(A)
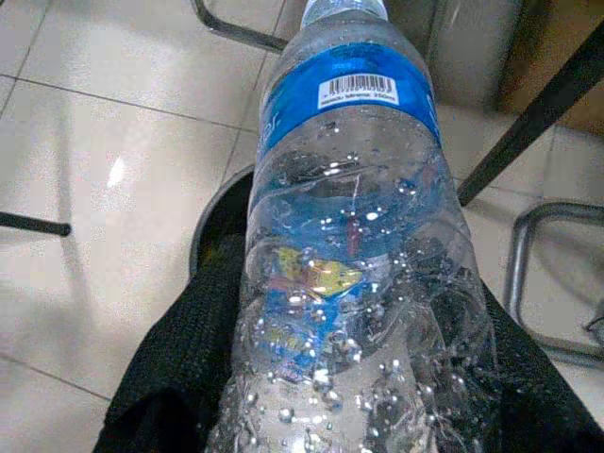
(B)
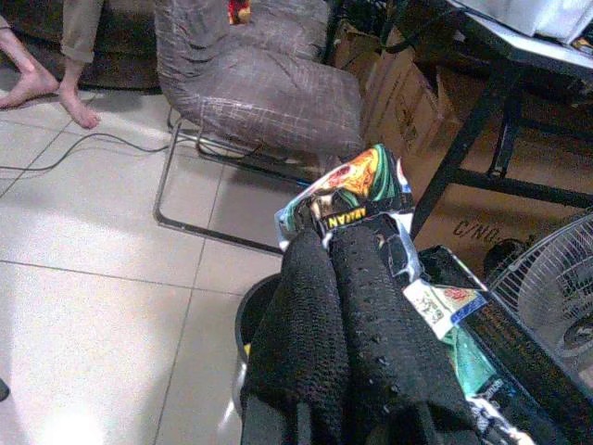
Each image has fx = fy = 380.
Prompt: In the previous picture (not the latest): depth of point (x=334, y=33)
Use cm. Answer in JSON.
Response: {"estimate_cm": 10.2}

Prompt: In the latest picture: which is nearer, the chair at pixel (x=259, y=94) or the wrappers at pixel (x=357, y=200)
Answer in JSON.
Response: {"estimate": "wrappers"}

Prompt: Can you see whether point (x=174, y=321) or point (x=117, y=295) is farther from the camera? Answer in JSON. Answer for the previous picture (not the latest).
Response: {"estimate": "point (x=117, y=295)"}

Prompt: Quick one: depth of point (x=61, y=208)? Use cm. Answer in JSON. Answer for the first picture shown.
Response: {"estimate_cm": 79.1}

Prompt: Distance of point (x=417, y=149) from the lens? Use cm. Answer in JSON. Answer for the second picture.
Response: {"estimate_cm": 86.2}

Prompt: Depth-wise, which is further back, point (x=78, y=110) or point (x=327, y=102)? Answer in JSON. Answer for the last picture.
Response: {"estimate": "point (x=78, y=110)"}

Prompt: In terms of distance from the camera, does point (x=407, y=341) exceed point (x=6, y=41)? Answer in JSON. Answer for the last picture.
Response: {"estimate": false}

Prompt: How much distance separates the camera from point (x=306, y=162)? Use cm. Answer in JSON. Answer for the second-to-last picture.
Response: {"estimate_cm": 7.9}

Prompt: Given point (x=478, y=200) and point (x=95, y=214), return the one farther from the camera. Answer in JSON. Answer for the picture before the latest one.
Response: {"estimate": "point (x=95, y=214)"}

